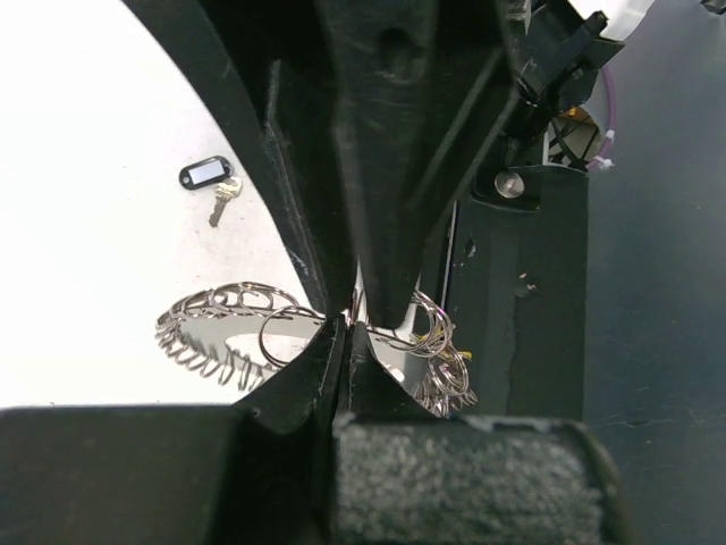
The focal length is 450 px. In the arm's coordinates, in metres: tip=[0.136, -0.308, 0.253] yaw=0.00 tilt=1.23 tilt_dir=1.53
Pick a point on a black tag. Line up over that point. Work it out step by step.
Black tag: at (205, 173)
Where the gripper would land: (345, 328)
Offset right in the image ≈ -0.119 m
Offset up in the image ≈ 0.192 m
Image right, in the arm's axes = (cos(yaw), sin(yaw)) = (cos(0.00), sin(0.00)) = (1.000, 0.000)
Image up, in the arm's axes = (-sin(yaw), cos(yaw)) = (0.000, 1.000)
Move = offset right × image right + offset up × image up = -0.119 × (1.000, 0.000) + 0.192 × (0.000, 1.000) = (-0.119, 0.192) m
Target = tip + move = (0.136, -0.308) + (-0.119, 0.192) = (0.017, -0.116) m
Distance to move = √((-0.119)² + 0.192²) = 0.226 m
Lined up before the move (within 0.02 m)? 0.226 ≥ 0.02, so no
